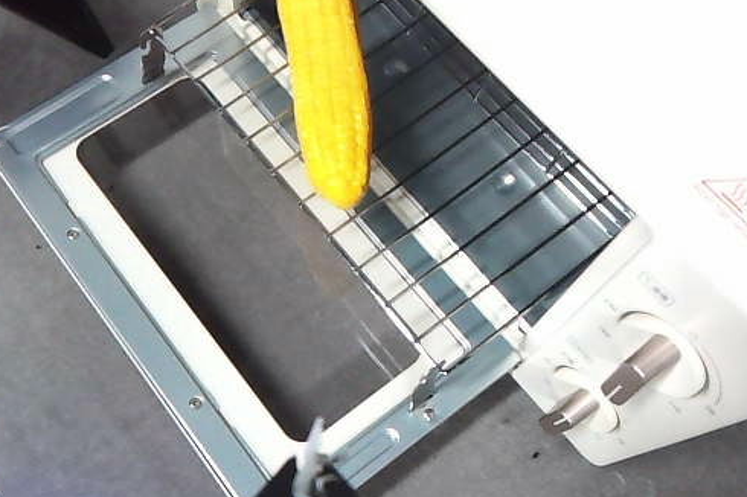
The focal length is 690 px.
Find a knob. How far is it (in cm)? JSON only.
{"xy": [657, 355], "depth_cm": 23.3}
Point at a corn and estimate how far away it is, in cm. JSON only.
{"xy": [319, 17], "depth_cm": 32.8}
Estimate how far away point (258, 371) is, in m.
0.402
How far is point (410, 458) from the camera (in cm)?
38.9
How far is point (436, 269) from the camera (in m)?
0.380
